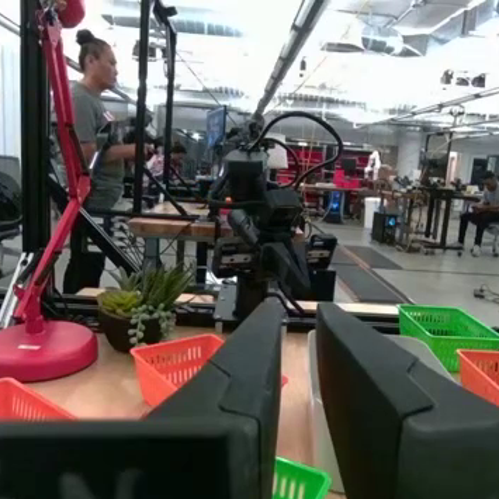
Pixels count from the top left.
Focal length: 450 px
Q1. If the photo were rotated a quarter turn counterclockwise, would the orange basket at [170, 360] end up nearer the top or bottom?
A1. bottom

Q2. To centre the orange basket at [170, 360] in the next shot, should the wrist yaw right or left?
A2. left

